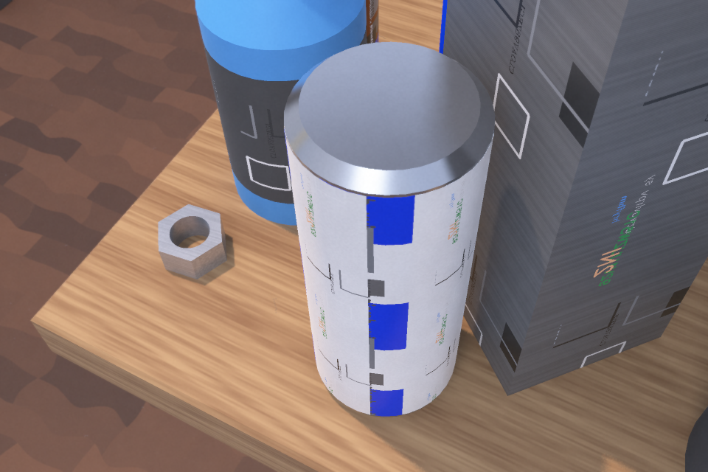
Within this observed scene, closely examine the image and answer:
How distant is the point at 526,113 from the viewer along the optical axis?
20.6cm

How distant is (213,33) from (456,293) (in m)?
0.122

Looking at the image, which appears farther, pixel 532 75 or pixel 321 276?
pixel 321 276

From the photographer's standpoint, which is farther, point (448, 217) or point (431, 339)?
point (431, 339)

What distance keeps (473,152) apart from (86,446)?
97.5 cm

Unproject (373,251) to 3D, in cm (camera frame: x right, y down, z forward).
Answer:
(0.5, 0.4, 20.2)

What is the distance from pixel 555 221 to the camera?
21.0 centimetres

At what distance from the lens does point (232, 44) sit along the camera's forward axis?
0.267 meters

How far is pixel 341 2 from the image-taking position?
0.880 ft

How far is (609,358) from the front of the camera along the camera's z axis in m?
0.301

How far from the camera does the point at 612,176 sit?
0.199 m

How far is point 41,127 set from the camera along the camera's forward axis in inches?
54.52

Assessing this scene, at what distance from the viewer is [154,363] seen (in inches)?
11.99

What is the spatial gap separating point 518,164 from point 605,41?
6.2 centimetres

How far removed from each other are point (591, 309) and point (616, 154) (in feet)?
0.268

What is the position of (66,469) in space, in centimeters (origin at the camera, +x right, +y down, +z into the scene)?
(-37.1, 30.0, 101.9)

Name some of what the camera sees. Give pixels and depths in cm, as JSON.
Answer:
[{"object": "can", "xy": [387, 216], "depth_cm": 19.0}]

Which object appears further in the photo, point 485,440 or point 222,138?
point 222,138
